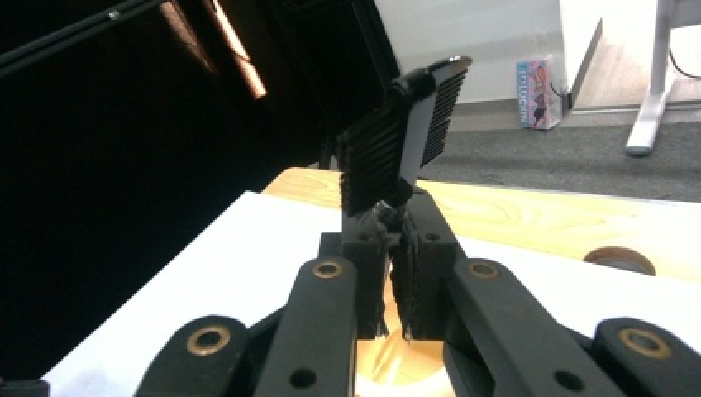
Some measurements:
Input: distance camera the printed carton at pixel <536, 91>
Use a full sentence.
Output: The scene depth at the printed carton at pixel <536, 91> is 1.3 meters.
